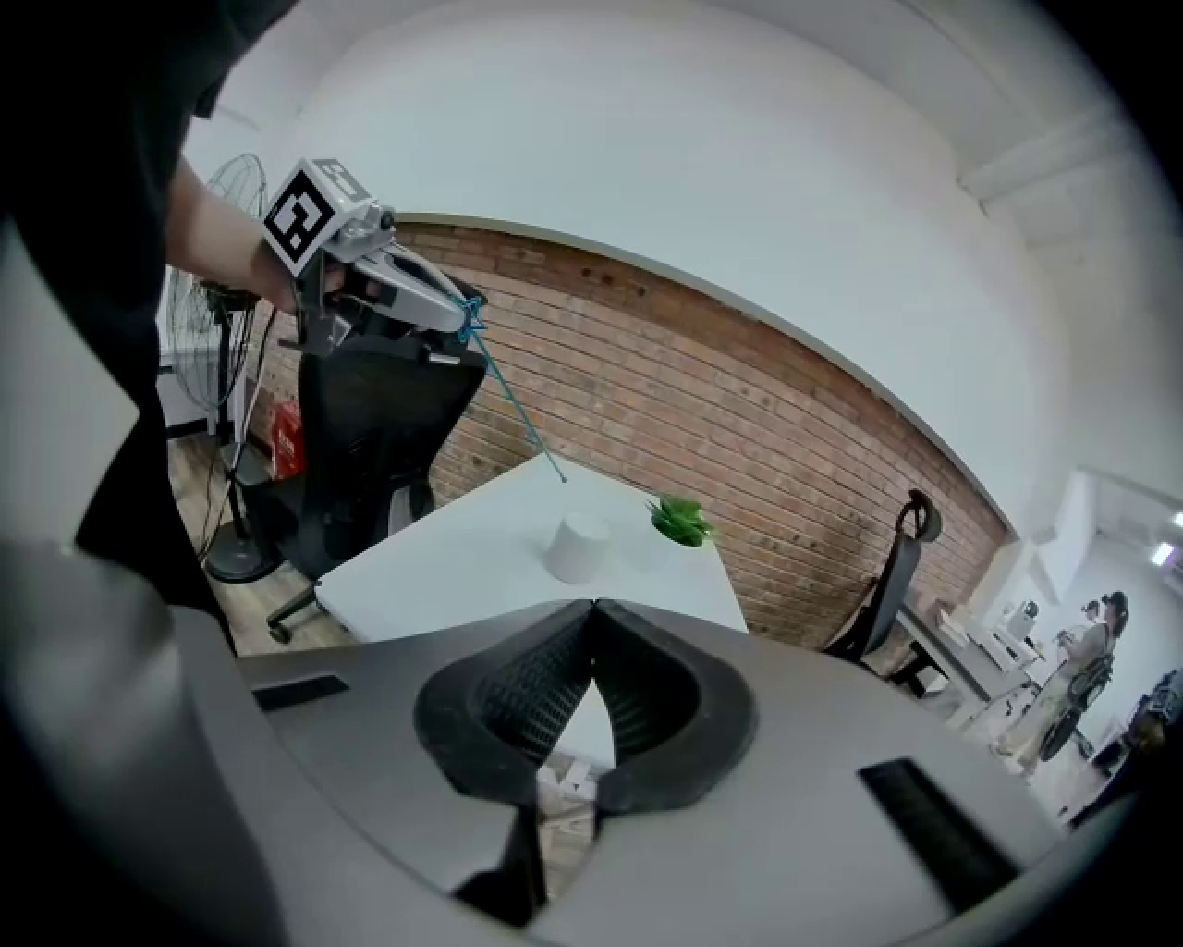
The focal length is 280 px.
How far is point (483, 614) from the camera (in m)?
0.316
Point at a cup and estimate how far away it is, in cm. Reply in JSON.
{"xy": [581, 546], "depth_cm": 40.4}
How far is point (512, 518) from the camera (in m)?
0.541
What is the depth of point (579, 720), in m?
0.234
